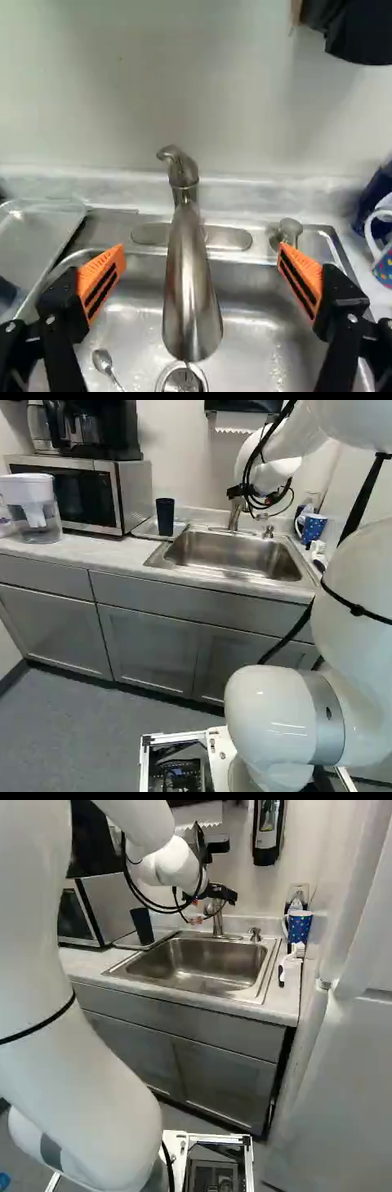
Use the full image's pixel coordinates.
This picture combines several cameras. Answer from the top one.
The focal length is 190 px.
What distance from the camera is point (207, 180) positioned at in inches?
16.54

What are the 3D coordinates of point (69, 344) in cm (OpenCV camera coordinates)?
(-6.1, 7.2, 9.0)

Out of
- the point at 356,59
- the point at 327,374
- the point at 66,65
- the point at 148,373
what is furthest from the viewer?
the point at 148,373

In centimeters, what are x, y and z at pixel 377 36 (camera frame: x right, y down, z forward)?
(16.7, -14.7, 17.4)

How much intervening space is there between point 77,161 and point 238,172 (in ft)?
1.190

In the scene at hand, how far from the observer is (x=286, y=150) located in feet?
1.233

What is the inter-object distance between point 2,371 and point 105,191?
41.8 centimetres

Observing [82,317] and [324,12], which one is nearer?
[82,317]

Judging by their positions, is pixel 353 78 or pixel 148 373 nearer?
pixel 353 78

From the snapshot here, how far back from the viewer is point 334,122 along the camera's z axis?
330 mm

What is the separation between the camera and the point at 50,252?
404 millimetres

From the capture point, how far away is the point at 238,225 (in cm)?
43.4

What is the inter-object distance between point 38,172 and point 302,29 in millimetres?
568

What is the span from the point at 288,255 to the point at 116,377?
1.654ft

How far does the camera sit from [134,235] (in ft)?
1.385

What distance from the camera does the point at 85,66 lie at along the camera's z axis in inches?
12.31

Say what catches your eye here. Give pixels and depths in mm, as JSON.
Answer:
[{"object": "sink", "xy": [241, 327], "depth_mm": 462}, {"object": "spoon", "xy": [103, 362], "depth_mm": 420}, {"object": "shallow tray", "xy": [31, 232], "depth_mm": 449}, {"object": "faucet", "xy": [189, 303], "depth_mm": 148}, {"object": "drain", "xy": [181, 379], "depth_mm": 407}, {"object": "small metal pump", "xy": [288, 230], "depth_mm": 354}]

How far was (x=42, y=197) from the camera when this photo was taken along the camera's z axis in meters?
0.499
